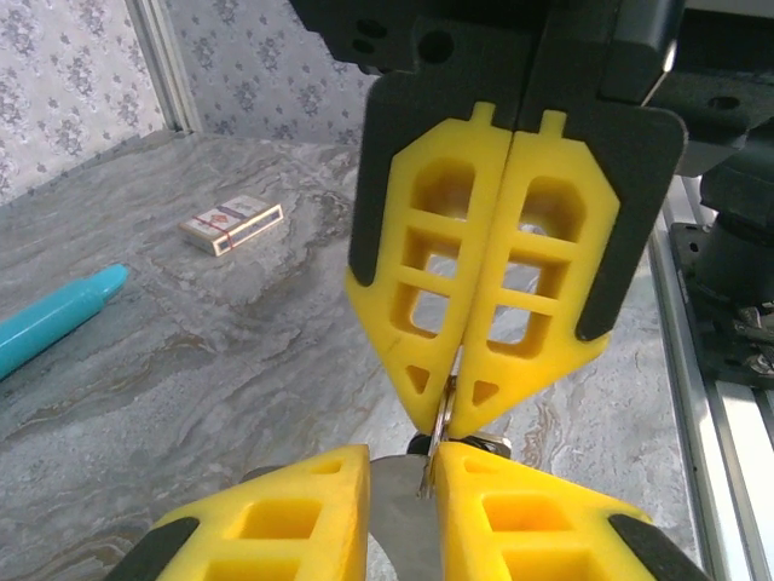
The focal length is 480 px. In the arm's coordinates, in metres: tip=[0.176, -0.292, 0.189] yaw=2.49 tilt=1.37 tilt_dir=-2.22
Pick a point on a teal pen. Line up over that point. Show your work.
Teal pen: at (39, 326)
Going straight down, the gripper lands at: (401, 495)
Gap right in the image ~ -0.280 m
Gap up in the image ~ 0.213 m
Image right, in the arm's axes = (cos(yaw), sin(yaw)) = (cos(2.49), sin(2.49)) = (-0.795, 0.606)
Image up, in the arm's axes = (-sin(yaw), cos(yaw)) = (-0.606, -0.795)
Move = gap right * image right + gap up * image up = -0.280 * (-0.795, 0.606) + 0.213 * (-0.606, -0.795) = (0.094, -0.339) m
New position = tip + move = (0.176, -0.292) + (0.094, -0.339) = (0.270, -0.631) m
Distance to move = sqrt(0.094**2 + (-0.339)**2) = 0.352 m
Lined up before moving (within 0.02 m)? 0.352 >= 0.02, so no
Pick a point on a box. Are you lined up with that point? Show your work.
Box: at (232, 223)
Going straight down, the gripper lands at: (401, 495)
Gap right in the image ~ -0.172 m
Gap up in the image ~ 0.364 m
Image right, in the arm's axes = (cos(yaw), sin(yaw)) = (cos(2.49), sin(2.49)) = (-0.795, 0.606)
Image up, in the arm's axes = (-sin(yaw), cos(yaw)) = (-0.606, -0.795)
Move = gap right * image right + gap up * image up = -0.172 * (-0.795, 0.606) + 0.364 * (-0.606, -0.795) = (-0.084, -0.394) m
New position = tip + move = (0.176, -0.292) + (-0.084, -0.394) = (0.092, -0.686) m
Distance to move = sqrt((-0.084)**2 + (-0.394)**2) = 0.403 m
Lined up (within 0.02 m)? 0.403 >= 0.02, so no
